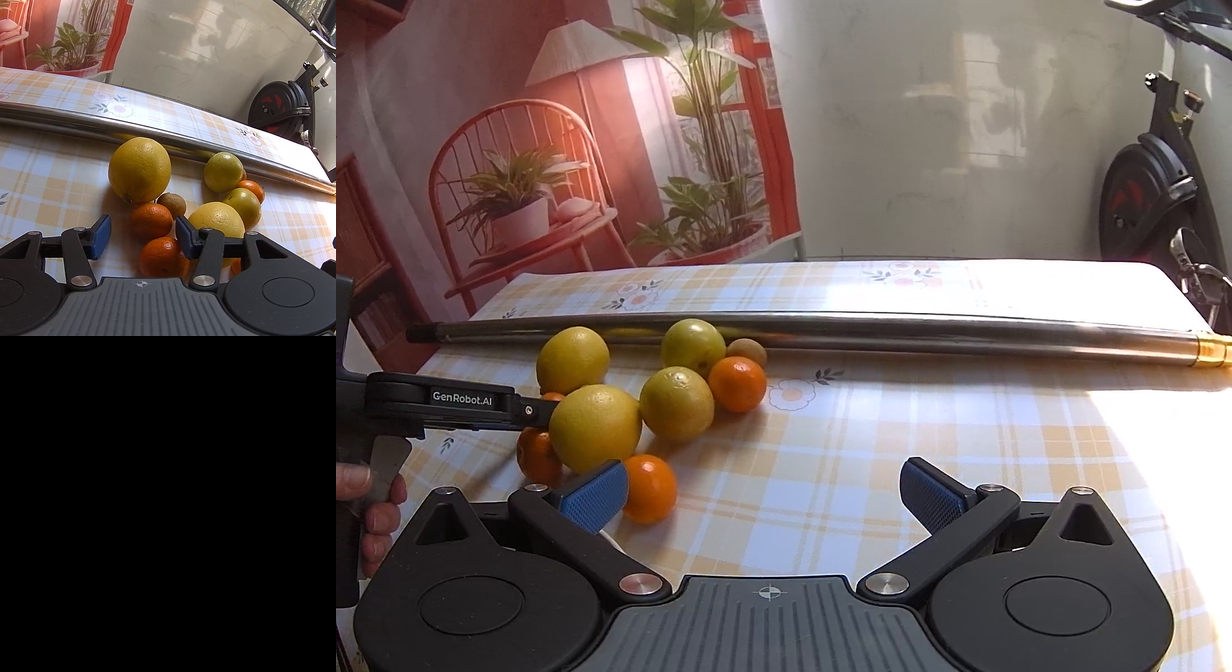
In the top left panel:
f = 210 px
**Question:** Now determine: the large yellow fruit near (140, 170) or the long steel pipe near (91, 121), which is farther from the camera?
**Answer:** long steel pipe

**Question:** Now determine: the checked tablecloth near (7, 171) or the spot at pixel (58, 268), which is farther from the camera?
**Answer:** checked tablecloth near (7, 171)

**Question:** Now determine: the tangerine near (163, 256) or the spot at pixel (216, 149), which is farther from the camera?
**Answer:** spot at pixel (216, 149)

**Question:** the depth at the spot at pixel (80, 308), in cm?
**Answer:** 4.3

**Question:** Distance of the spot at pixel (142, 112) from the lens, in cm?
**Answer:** 30.4

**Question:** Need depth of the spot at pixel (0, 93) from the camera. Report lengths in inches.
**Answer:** 8.5

